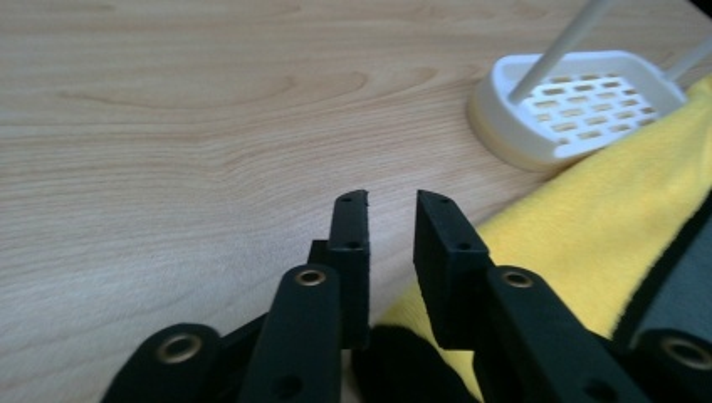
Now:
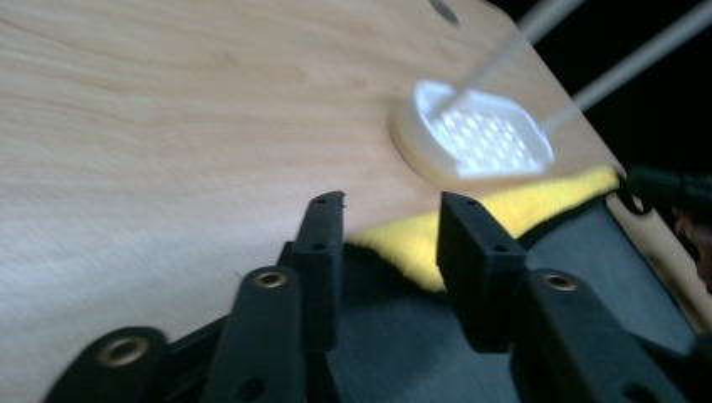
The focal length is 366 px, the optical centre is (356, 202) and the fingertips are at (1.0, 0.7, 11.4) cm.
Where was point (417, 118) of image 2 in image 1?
[496, 101]
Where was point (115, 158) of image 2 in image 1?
[193, 205]
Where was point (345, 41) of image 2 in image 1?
[408, 30]
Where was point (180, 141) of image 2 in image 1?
[249, 177]
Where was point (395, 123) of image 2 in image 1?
[473, 111]
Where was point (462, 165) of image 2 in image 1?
[559, 143]
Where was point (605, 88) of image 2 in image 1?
out of view
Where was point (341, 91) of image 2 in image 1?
[409, 88]
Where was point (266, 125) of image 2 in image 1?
[332, 143]
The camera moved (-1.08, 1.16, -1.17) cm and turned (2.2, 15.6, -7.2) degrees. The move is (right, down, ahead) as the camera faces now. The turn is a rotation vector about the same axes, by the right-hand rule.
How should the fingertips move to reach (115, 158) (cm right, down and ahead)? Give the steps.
Same point in image 1: (193, 205)
Lens distortion: small
With the camera's turn undone = (193, 205) rotated by (-2.2, -15.6, 7.2) degrees = (54, 190)
Parallax in x = 54 - 115 = -61 px
Pixels from centre = 54 - 356 = -302 px
Depth = (focal length · move right - pixels from centre · move ahead) / parallax = (366 · (-1.08) - (-302) · (-1.17)) / (-61) = (-395.28 - 353.34) / (-61) = -748.62 / (-61) = 12.3 cm
Right of the camera = (x - centre x) · depth / focal length = (115 - 356) · 12.3 / 366 = -8.1 cm
Down from the camera = (y - centre y) · depth / focal length = (158 - 202) · 12.3 / 366 = -1.5 cm
From the fingertips = (right, down, depth) - fingertips = (-8.1, -1.5, 12.3) - (1.0, 0.7, 11.4) = (-9.1, -2.2, 0.9) cm
Is that point where the fingertips would close? no
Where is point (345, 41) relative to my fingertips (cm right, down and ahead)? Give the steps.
Same point in image 1: (408, 30)
Lens distortion: small
With the camera's turn undone = (408, 30) rotated by (-2.2, -15.6, 7.2) degrees = (328, 50)
Parallax in x = 328 - 345 = -17 px
Pixels from centre = 328 - 356 = -28 px
Depth = (focal length · move right - pixels from centre · move ahead) / parallax = (366 · (-1.08) - (-28) · (-1.17)) / (-17) = (-395.28 - 32.76) / (-17) = -428.04 / (-17) = 25.2 cm
Right of the camera = (x - centre x) · depth / focal length = (345 - 356) · 25.2 / 366 = -0.8 cm
Down from the camera = (y - centre y) · depth / focal length = (41 - 202) · 25.2 / 366 = -11.1 cm
From the fingertips = (right, down, depth) - fingertips = (-0.8, -11.1, 25.2) - (1.0, 0.7, 11.4) = (-1.8, -11.8, 13.8) cm
Is that point where the fingertips would close? no
